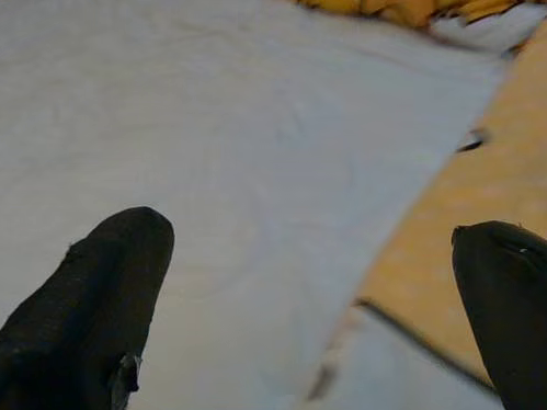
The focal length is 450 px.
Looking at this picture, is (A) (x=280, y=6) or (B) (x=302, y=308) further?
(A) (x=280, y=6)

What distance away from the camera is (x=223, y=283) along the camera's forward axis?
31.4 centimetres

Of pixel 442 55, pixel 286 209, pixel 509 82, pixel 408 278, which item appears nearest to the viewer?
pixel 408 278

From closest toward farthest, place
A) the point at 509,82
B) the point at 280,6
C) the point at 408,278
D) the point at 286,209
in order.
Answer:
1. the point at 408,278
2. the point at 286,209
3. the point at 509,82
4. the point at 280,6

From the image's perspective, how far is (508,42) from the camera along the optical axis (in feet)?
1.637

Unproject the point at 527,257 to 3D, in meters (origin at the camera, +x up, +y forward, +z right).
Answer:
(-0.009, 0.076, 0.044)

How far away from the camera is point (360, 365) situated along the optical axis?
255 millimetres

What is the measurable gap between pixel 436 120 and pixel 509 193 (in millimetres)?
132

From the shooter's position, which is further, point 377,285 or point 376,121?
point 376,121

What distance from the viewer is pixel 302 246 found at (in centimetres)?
32.7

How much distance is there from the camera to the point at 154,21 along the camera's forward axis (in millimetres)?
806

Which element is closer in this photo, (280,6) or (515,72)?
(515,72)

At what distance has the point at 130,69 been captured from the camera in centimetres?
63.7

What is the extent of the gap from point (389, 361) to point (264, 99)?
0.346 m

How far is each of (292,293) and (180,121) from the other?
28.1 centimetres

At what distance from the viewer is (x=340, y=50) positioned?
1.924ft

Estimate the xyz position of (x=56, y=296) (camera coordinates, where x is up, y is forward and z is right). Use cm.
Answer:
(-1.3, 6.4, -3.1)

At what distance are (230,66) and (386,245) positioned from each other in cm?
38.6

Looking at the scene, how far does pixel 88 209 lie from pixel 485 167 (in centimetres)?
34.0

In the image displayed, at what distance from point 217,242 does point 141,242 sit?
0.850 feet

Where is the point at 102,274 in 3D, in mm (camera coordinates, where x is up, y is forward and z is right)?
(-11, 69, -26)

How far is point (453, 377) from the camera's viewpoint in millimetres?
239

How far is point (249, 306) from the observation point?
0.975ft
